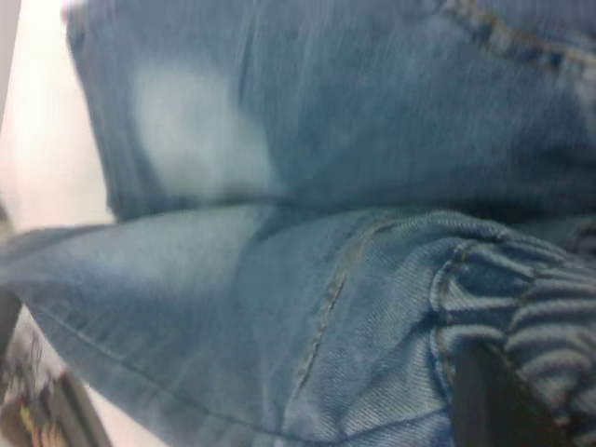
(1) closer one? point [21, 136] / point [45, 67]
Solution: point [45, 67]
(2) Let me know the depth of point [32, 141].
Solution: 70.7 centimeters
(3) What is the distance between the camera and point [15, 139]?
Solution: 75.0 centimeters
(4) I'd like the distance from the camera to point [84, 128].
Solution: 57.9 centimeters
(5) Checking: how far is point [27, 84] from my camera right now?
Solution: 65.3 centimeters
(6) Distance, point [84, 128] to point [21, 136]?
Solution: 19.9 centimeters
